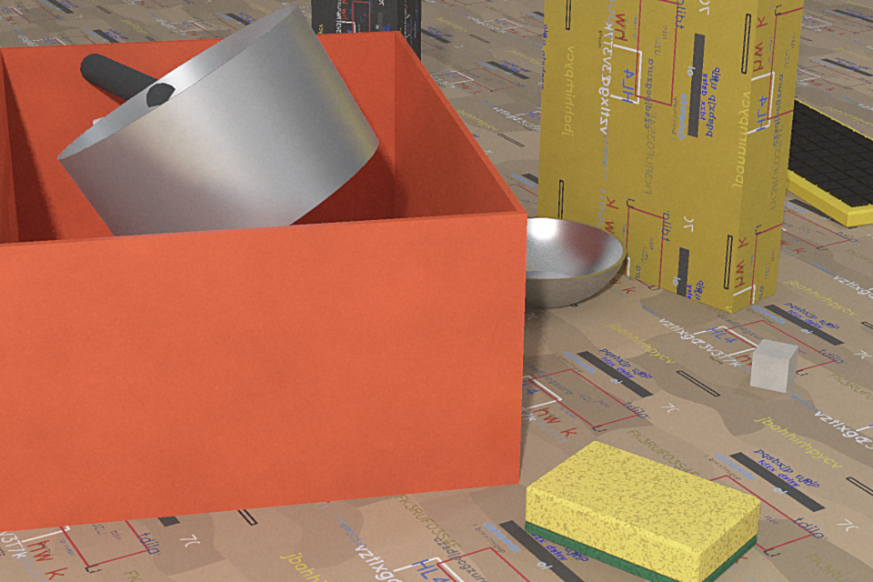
**Question:** Could you check which is nearer to the camera, the surface at 467,28 or the sponge at 642,516?
**Answer:** The sponge at 642,516 is nearer the lens.

**Question:** What's the difference between how far the surface at 95,234 is and how far the cube at 774,366 is from the camera, in feet?
**Answer:** It's 0.6ft deeper.

**Question:** Next: the surface at 270,279 or the surface at 309,217, which is closer to the camera?
**Answer:** The surface at 270,279, I think.

**Question:** what is distance between the surface at 95,234 and the sponge at 642,516
(in feet)
**Answer:** Just about 1.9ft.

